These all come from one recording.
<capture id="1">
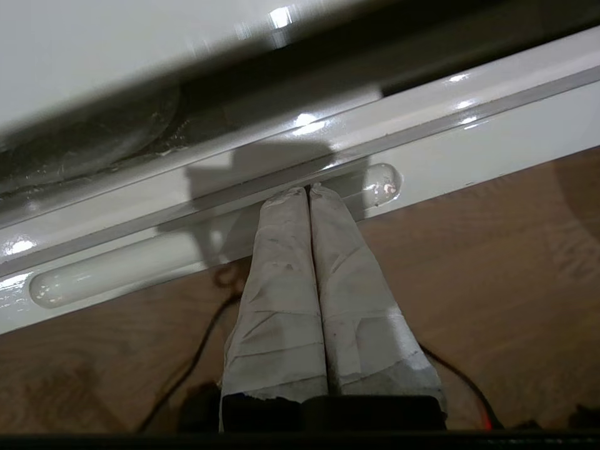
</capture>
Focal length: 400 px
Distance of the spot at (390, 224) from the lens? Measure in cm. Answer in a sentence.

The spot at (390, 224) is at a depth of 72 cm.

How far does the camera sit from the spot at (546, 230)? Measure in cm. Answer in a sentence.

The scene depth at the spot at (546, 230) is 75 cm.

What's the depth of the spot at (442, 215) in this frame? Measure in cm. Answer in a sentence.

The z-distance from the camera to the spot at (442, 215) is 73 cm.

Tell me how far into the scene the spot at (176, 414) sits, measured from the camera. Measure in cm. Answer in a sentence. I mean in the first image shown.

The spot at (176, 414) lies at roughly 79 cm from the camera.

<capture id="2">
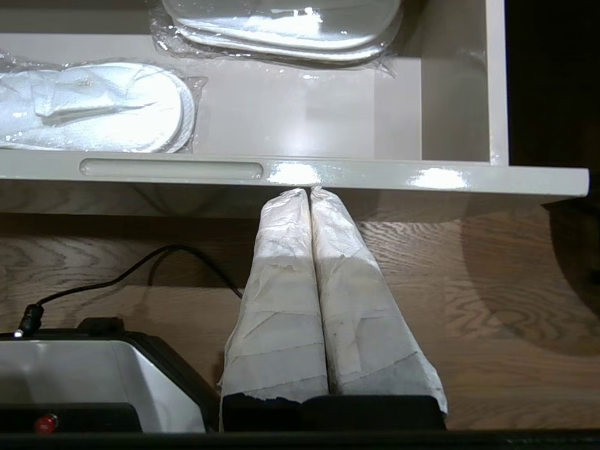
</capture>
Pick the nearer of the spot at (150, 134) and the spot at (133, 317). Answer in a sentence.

Of the spot at (133, 317) and the spot at (150, 134), the one nearer the lens is the spot at (150, 134).

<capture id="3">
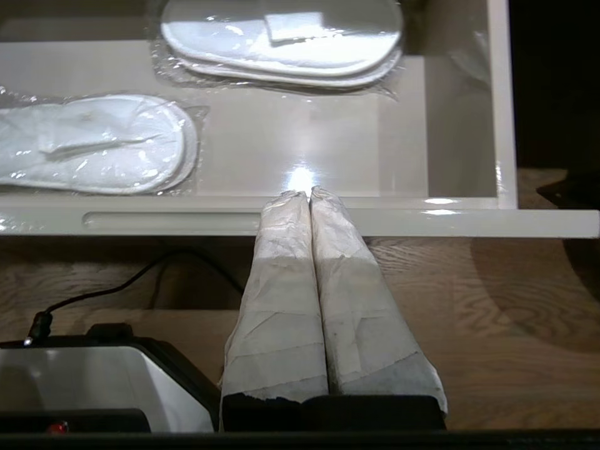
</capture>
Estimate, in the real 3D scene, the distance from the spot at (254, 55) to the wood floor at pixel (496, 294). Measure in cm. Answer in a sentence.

A straight line from the spot at (254, 55) to the wood floor at pixel (496, 294) would be 71 cm long.

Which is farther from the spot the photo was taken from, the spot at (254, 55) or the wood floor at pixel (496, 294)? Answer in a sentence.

As for the spot at (254, 55) and the wood floor at pixel (496, 294), the farther away is the wood floor at pixel (496, 294).

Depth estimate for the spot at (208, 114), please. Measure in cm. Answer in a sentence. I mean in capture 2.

The spot at (208, 114) sits 47 cm from the camera.

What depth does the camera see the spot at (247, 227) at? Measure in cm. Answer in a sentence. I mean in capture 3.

Measured from the camera, the spot at (247, 227) is 28 cm away.

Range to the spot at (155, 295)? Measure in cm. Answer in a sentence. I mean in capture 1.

In camera coordinates, the spot at (155, 295) has a depth of 73 cm.

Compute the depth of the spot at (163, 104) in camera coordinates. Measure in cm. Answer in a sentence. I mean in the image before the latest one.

The z-distance from the camera to the spot at (163, 104) is 43 cm.

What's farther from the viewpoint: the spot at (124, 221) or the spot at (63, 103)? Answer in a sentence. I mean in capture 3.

Out of the spot at (124, 221) and the spot at (63, 103), the one further from the camera is the spot at (63, 103).

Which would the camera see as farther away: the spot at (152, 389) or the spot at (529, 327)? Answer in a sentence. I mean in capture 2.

Checking the spot at (152, 389) against the spot at (529, 327), the farther from the camera turns out to be the spot at (529, 327).

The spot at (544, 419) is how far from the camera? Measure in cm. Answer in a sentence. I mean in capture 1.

Seen from the camera, the spot at (544, 419) lies at a depth of 82 cm.

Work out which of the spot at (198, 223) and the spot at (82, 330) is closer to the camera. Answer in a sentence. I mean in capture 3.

Between the spot at (198, 223) and the spot at (82, 330), the lens is nearest to the spot at (198, 223).

